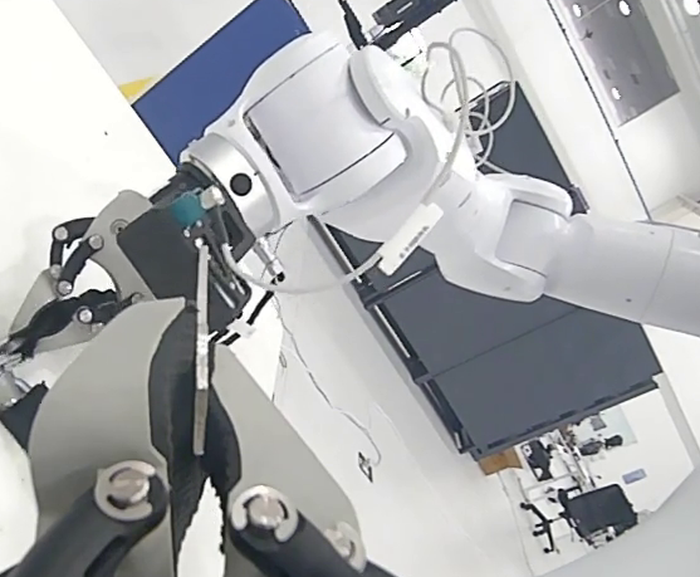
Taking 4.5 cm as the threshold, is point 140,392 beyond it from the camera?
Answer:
Yes
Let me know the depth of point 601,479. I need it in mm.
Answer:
5699
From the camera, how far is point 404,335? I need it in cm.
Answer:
457.5
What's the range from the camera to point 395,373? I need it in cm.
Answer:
452.1
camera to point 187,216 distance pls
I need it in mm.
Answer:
271
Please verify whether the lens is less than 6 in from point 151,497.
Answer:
Yes
